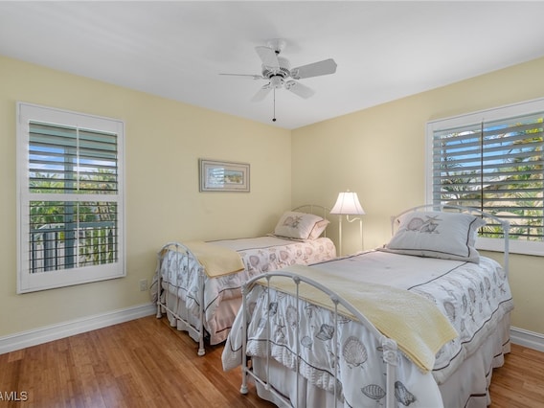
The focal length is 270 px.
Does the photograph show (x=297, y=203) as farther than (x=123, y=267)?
Yes

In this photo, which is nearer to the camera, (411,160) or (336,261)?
(336,261)

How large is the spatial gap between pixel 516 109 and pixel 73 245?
419 centimetres

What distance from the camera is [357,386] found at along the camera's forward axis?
1.12m

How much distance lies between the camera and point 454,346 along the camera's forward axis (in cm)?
133

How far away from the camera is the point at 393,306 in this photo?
1.22 m

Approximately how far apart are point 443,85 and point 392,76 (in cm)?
65

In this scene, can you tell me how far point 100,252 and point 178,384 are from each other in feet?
5.13

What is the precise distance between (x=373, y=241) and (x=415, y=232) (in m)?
1.05

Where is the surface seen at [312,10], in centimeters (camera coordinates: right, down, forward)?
(26, -123, 173)

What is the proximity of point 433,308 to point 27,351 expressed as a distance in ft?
10.1

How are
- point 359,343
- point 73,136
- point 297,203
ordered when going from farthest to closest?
point 297,203 → point 73,136 → point 359,343

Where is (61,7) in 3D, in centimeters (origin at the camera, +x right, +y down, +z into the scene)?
(-133, -124, 170)

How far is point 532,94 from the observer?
2.34m

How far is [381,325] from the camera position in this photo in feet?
3.62

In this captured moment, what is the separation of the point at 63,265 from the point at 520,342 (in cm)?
415

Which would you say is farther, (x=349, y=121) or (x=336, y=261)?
(x=349, y=121)

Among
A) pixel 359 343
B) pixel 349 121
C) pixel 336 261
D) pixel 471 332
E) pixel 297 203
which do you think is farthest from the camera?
pixel 297 203

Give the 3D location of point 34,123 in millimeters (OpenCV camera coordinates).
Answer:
(-2112, -718, 2376)

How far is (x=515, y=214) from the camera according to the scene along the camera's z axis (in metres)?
2.42

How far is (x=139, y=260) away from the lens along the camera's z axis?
2.95m

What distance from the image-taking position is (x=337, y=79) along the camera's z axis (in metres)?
2.68

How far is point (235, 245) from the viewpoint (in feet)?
10.1
